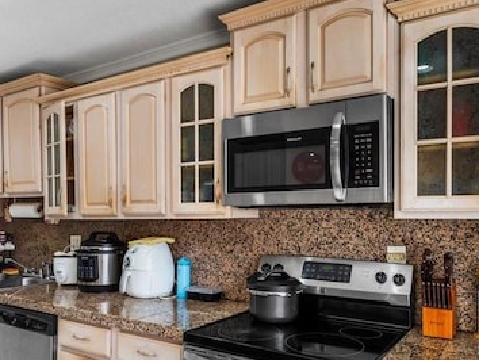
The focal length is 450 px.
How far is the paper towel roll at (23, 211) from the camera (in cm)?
333.5
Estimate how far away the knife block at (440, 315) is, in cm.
173.2
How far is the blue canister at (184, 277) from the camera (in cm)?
259.6
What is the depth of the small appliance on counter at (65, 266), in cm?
293.8
